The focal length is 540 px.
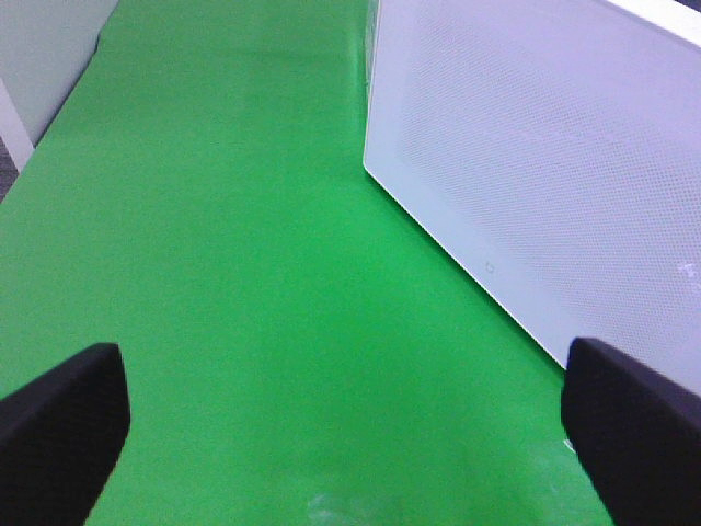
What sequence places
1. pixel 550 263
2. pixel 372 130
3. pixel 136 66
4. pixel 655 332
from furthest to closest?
pixel 136 66 > pixel 372 130 > pixel 550 263 > pixel 655 332

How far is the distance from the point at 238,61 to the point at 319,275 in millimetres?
357

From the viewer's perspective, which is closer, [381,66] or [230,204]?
[381,66]

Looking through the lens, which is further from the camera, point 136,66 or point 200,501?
point 136,66

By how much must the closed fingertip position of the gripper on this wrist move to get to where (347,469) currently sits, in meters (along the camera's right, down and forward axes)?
(0.000, 0.113, 0.220)

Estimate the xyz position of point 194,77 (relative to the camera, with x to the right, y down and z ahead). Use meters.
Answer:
(-0.184, -0.193, 0.649)

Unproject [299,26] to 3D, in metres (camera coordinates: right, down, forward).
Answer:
(-0.067, -0.290, 0.742)

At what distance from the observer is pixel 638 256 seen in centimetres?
30.9

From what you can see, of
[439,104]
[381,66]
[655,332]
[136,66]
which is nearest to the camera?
[655,332]

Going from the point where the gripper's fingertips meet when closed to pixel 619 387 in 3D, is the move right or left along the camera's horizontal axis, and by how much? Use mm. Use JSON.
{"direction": "right", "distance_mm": 50}

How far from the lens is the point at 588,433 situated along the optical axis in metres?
0.112

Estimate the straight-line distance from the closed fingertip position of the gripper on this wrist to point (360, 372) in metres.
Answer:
0.276

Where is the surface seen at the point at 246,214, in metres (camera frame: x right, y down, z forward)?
(-0.093, -0.023, 0.495)

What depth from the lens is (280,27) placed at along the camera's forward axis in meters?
0.738

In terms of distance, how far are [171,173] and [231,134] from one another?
0.270 feet

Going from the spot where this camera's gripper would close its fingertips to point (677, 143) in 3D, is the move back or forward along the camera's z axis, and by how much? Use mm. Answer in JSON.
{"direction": "forward", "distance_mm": 147}

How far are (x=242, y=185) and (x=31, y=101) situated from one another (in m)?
0.246

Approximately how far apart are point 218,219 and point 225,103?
0.611 feet

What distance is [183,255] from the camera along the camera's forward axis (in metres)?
0.458

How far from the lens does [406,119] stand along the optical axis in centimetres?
45.4

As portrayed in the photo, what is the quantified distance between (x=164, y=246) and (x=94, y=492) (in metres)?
0.377

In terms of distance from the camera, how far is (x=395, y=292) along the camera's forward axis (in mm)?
440

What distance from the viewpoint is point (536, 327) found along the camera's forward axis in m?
0.404

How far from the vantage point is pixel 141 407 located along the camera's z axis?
0.365 m

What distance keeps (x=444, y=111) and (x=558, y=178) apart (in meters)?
0.108

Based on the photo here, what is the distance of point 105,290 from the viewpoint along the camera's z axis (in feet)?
1.412

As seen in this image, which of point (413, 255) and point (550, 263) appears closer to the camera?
point (550, 263)
